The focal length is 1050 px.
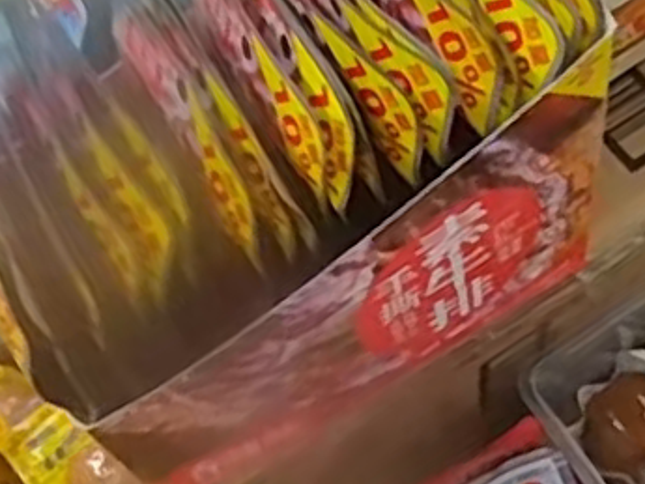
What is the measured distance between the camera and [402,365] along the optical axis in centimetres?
37.9

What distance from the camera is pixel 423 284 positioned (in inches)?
13.26

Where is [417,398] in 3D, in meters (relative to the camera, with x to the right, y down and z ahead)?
(0.038, 0.061, 0.416)

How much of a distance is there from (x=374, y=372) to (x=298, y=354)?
0.160ft

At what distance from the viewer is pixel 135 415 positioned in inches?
12.51

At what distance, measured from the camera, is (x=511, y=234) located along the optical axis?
0.348 meters

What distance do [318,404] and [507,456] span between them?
4.19 inches

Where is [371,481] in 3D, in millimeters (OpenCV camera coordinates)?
(21, 97, 441)

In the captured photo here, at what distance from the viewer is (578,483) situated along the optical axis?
43.9 cm

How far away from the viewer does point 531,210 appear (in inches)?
13.49

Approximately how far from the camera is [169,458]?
1.170 ft

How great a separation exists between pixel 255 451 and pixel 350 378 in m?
0.044

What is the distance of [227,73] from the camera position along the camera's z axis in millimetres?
360

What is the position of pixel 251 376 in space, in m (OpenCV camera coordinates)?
(-0.021, 0.040, 0.330)

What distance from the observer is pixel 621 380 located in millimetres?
503
